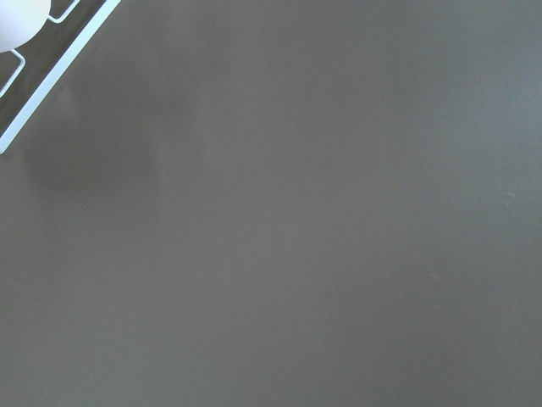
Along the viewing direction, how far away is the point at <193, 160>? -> ~0.360 metres.
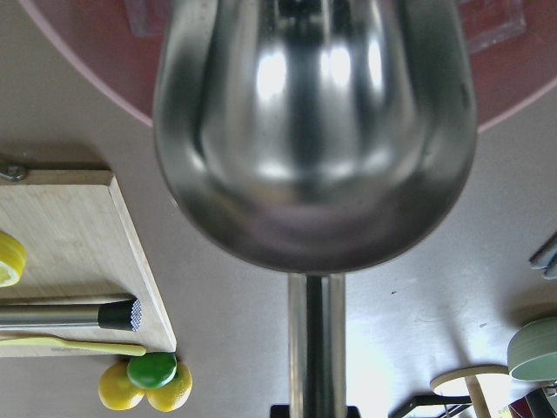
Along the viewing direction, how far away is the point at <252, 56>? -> ~0.093 metres.
